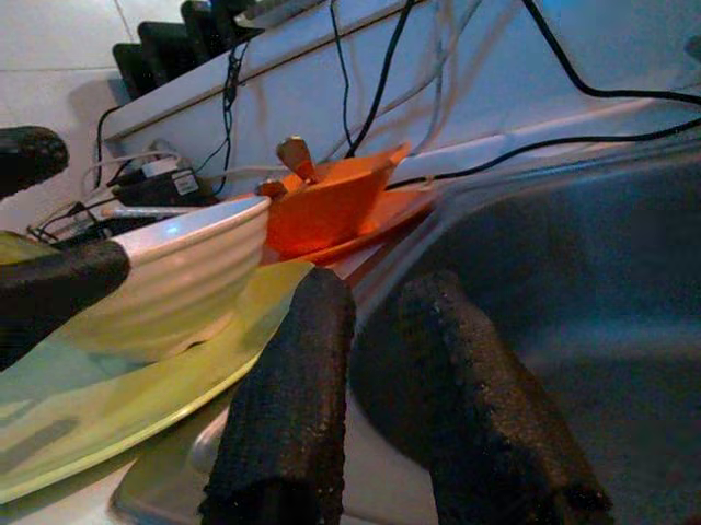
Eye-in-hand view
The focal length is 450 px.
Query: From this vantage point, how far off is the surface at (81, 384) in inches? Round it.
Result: 10
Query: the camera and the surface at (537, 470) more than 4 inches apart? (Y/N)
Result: N.
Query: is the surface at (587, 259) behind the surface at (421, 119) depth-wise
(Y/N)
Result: N.
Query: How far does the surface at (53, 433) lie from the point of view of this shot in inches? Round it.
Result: 8
